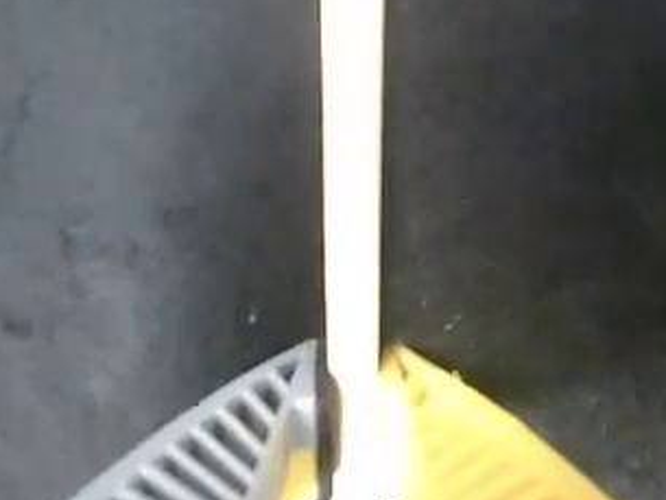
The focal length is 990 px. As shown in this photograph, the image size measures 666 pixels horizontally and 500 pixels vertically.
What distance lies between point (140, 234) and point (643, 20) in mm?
54

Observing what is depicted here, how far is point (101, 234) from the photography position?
0.335 feet

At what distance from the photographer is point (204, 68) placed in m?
0.09

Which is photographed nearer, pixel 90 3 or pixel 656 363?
pixel 90 3

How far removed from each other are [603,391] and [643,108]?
3.6 cm

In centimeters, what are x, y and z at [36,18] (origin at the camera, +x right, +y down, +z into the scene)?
(-2.7, -2.1, 9.0)

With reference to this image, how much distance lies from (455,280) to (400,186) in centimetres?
1.3

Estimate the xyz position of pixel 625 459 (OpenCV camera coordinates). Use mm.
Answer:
(35, 25, 119)

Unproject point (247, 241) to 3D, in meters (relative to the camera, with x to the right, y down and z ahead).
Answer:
(-0.009, -0.001, 0.103)

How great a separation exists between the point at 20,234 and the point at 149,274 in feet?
0.04

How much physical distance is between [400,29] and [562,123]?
0.02m

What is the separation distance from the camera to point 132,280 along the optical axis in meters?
0.10

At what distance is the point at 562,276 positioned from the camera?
10.6 cm

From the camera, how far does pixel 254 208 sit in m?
0.10

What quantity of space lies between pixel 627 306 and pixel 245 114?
4.7 centimetres

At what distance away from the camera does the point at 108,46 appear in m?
0.09

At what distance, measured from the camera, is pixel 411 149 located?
0.10m

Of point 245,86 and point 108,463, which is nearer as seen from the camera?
point 245,86

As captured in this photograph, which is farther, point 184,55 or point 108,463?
point 108,463

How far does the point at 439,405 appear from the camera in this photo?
0.11m

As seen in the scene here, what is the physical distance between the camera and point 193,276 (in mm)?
105
